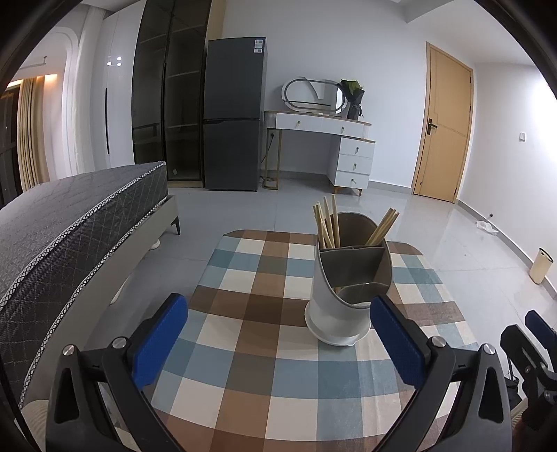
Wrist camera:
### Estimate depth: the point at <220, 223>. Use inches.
52.0

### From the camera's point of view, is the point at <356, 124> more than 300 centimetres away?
No

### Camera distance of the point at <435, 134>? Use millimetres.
1887

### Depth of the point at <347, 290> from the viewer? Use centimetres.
25.4

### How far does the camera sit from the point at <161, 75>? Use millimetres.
1297

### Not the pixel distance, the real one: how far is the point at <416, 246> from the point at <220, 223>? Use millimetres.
1303

